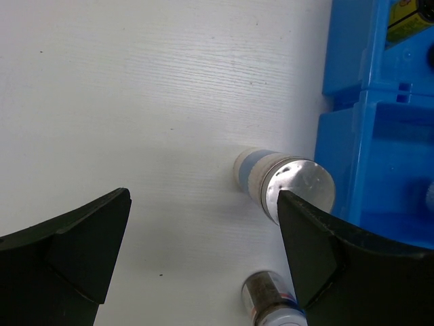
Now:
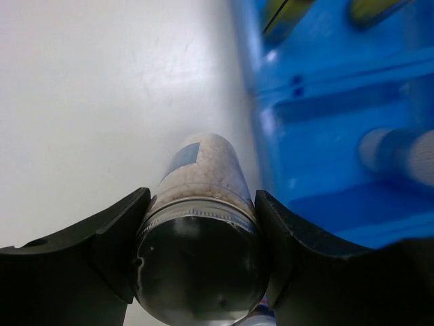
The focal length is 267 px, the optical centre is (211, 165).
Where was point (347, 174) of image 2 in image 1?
[390, 200]
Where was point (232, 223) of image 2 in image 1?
moved
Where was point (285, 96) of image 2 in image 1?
[390, 98]
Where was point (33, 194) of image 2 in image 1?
[88, 135]
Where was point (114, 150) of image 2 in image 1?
[183, 114]
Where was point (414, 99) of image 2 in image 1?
out of view
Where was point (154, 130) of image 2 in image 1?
[227, 106]
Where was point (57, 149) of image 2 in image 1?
[127, 97]
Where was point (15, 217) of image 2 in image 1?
[61, 153]
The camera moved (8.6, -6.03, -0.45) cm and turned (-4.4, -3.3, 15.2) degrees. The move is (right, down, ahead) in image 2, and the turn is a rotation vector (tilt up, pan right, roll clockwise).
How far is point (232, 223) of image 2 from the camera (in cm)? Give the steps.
Match in image 1: it moved, so can't triangulate
Estimated depth: about 9.7 cm
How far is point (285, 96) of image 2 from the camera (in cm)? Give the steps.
Match in image 1: (390, 98)
Lens distortion: small
Without the rotation = (390, 98) rotated by (4.4, 3.3, -15.2) degrees = (390, 22)
Parallax in x = 390 - 285 = 105 px
Pixels from centre = 390 - 211 = 179 px
Depth = (focal length * move right - pixels from centre * move ahead) / parallax = (267 * 8.6 - 179 * (-0.45)) / 105 = (2296.2 - (-80.55)) / 105 = 2376.75 / 105 = 22.6 cm
